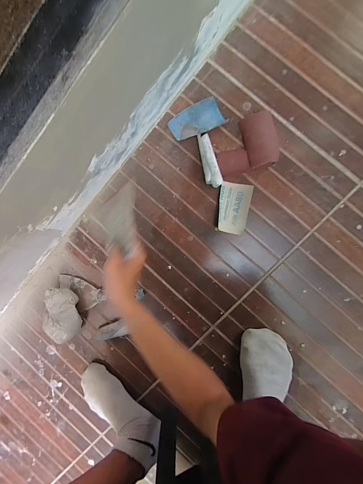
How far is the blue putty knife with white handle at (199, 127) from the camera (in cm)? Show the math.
Opposite edges: (179, 111), (222, 183)
Real size ≈ 16.6 cm
Size in pixels = √((222 - 179)² + (183 - 111)²) = 84 px
Focal length ≈ 220 px
Depth = focal length × real size / size in pixels = 220 × 16.6 / 84 = 43.5 cm
